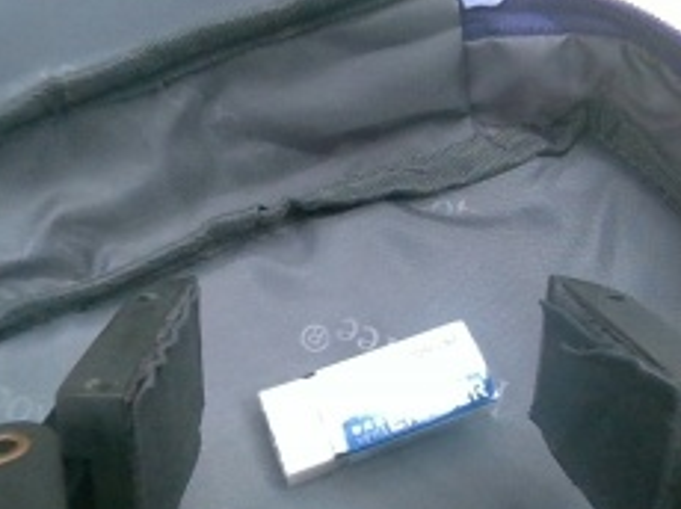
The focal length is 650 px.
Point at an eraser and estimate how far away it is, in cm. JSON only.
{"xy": [398, 392], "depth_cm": 12.1}
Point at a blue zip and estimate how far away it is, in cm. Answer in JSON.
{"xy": [549, 13], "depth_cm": 14.5}
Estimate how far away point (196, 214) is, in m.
0.152
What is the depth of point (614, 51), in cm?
14.1
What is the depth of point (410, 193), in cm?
15.3
